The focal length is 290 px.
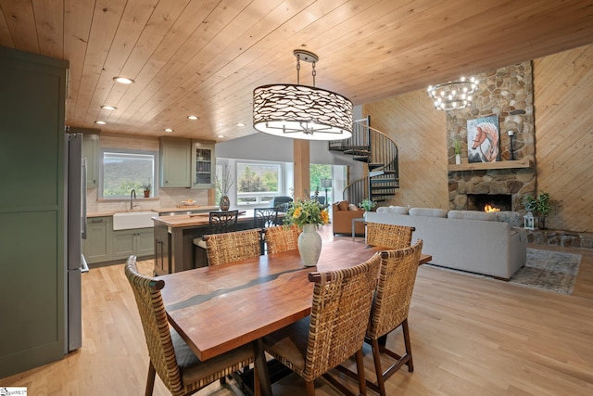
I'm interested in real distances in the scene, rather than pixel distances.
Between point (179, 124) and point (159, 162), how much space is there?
1468mm

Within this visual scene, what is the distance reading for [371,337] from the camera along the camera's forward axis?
1.75m

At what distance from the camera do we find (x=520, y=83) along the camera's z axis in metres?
6.63

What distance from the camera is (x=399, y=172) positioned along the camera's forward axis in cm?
877

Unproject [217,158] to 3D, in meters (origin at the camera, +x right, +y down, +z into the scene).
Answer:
(-1.97, -0.99, 7.16)

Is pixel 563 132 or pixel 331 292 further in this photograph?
pixel 563 132

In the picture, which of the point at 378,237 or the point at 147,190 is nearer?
the point at 378,237

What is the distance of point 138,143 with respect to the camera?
552cm

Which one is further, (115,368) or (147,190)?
(147,190)

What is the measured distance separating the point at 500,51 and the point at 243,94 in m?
2.26

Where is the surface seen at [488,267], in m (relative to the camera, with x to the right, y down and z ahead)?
(2.63, 0.95, 3.94)

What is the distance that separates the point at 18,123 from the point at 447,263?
510 cm

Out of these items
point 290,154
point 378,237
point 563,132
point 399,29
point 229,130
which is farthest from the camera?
point 290,154

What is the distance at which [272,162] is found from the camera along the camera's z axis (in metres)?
8.38

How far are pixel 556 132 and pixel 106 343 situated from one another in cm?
856

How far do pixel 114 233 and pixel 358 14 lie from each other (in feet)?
16.2

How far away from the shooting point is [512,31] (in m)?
1.75

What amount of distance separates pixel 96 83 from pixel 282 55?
189 centimetres

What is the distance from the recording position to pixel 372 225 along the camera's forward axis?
9.27 feet

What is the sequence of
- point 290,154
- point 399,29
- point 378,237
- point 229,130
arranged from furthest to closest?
point 290,154
point 229,130
point 378,237
point 399,29

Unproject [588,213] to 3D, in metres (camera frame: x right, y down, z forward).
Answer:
(5.96, 0.32, 5.86)

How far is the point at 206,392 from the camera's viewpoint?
6.21 feet

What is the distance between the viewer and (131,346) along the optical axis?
2400 mm
